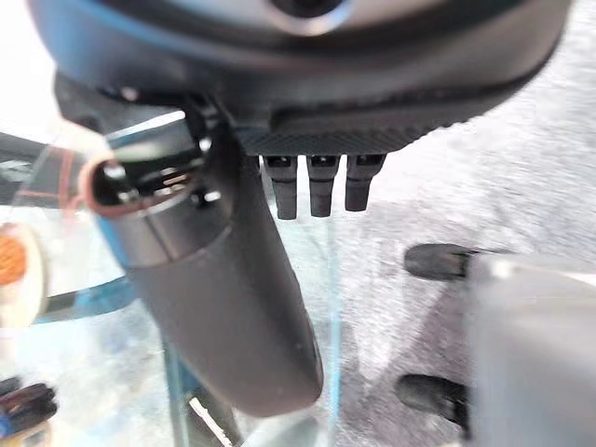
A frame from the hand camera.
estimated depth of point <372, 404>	23.4 inches
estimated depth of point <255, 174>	2.6 inches
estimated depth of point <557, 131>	19.9 inches
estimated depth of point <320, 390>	4.3 inches
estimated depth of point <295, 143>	2.6 inches
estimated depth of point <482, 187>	21.3 inches
